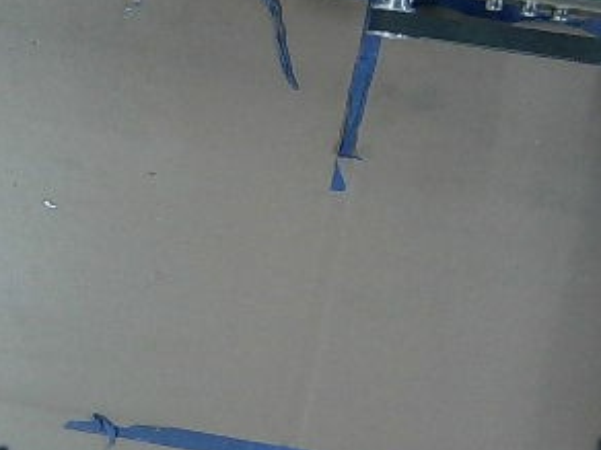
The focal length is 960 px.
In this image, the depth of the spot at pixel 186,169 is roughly 47.4 centimetres.
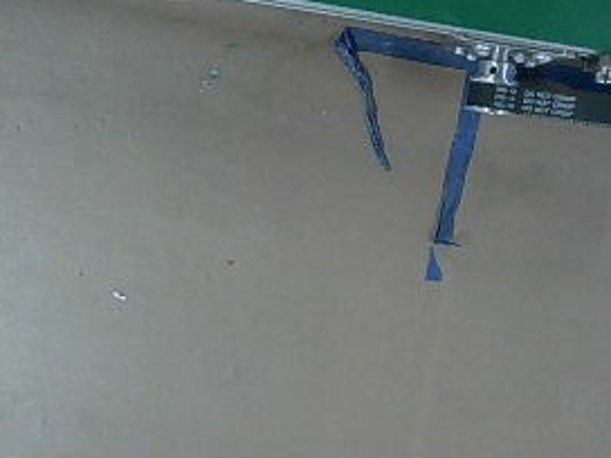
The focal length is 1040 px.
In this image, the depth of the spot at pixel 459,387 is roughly 48.3 centimetres.
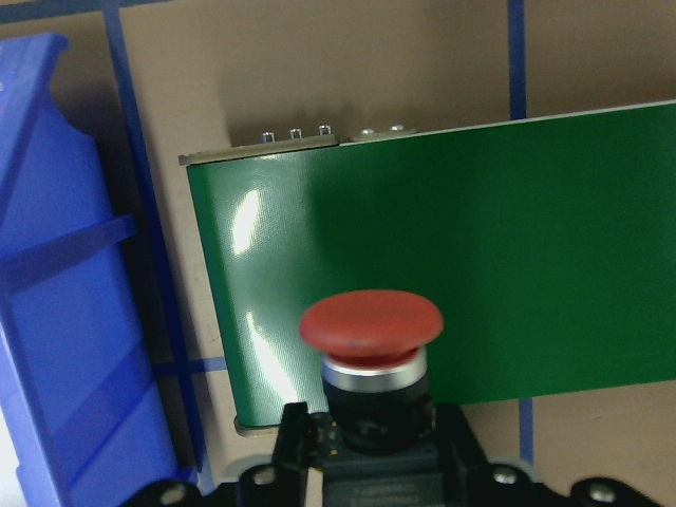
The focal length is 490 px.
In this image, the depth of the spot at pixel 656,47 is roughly 29.4 centimetres.
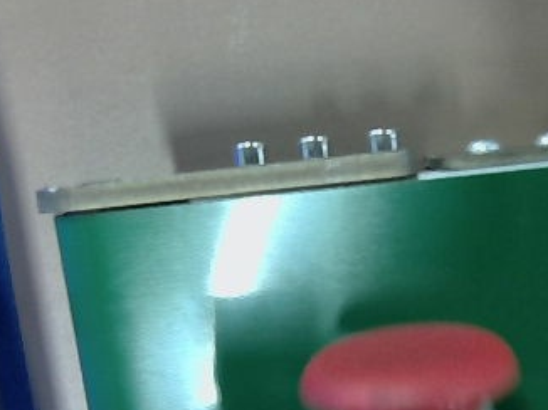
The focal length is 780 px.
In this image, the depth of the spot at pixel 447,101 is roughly 22.5 centimetres.
